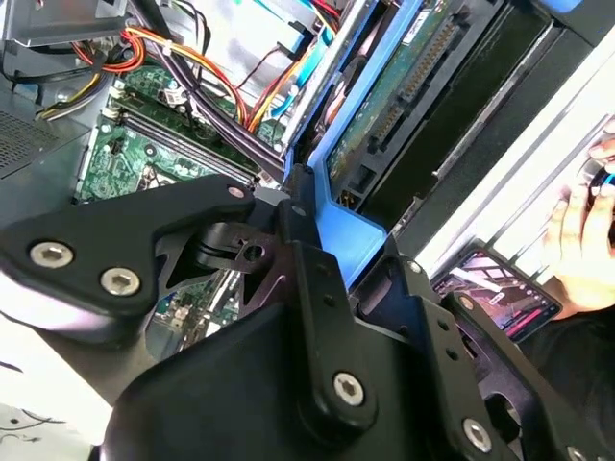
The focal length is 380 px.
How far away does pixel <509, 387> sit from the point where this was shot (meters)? about 0.097m
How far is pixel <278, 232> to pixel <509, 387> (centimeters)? about 7.4cm
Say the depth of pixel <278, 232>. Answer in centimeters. about 11.1cm
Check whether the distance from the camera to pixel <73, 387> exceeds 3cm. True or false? true
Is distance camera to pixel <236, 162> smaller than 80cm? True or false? true
